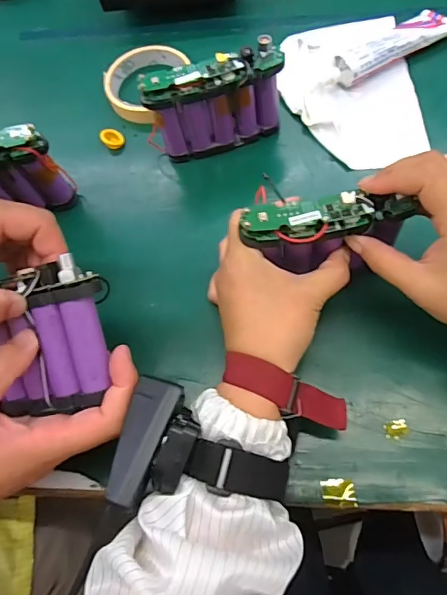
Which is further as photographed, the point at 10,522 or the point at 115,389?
the point at 10,522

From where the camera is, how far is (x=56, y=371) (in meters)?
0.306

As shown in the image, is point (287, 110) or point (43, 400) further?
point (287, 110)

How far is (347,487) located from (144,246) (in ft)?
0.791

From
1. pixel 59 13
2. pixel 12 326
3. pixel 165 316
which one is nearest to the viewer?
pixel 12 326

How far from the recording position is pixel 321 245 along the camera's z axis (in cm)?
31.2

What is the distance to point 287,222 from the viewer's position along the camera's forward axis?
28.5 cm

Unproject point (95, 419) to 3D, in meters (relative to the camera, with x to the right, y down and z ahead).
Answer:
(-0.075, 0.071, 0.285)

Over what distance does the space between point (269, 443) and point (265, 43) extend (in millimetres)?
287

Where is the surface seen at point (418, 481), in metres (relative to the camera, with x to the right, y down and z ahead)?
(0.125, 0.116, 0.305)

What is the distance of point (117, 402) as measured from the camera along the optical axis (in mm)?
289

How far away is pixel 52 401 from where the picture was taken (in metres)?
0.312

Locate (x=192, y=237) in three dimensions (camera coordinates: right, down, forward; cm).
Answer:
(-2.7, -5.4, 40.3)

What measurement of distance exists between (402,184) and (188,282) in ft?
0.638

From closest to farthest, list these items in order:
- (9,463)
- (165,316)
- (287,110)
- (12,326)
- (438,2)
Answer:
(9,463), (12,326), (165,316), (287,110), (438,2)

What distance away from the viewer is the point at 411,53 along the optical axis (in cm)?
42.4

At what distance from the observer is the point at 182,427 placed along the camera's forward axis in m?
0.268

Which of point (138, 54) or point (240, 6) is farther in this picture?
point (240, 6)

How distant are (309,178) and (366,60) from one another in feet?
0.413

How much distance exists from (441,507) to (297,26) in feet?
1.513

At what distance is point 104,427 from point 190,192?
0.228m

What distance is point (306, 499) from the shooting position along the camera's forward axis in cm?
31.3

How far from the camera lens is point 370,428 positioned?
32.4 centimetres
